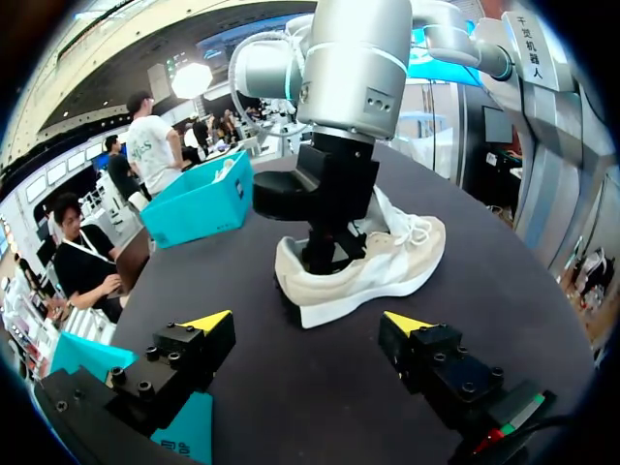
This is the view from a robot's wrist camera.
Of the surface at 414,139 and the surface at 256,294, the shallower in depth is the surface at 256,294.
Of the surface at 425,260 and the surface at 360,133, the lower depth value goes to the surface at 360,133.
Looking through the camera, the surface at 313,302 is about 245 mm away.
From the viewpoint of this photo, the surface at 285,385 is 203 mm away.
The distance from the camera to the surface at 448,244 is 330 mm.
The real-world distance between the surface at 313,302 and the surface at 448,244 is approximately 285 mm.
